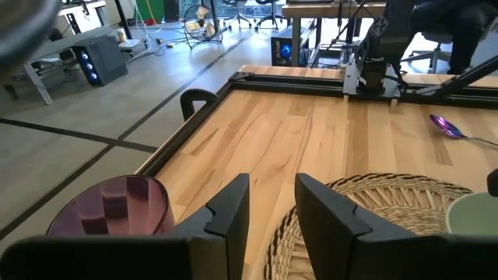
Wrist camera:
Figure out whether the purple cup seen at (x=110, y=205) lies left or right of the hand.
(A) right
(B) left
B
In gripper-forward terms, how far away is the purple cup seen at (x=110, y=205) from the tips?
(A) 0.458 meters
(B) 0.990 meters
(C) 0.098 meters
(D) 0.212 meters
C
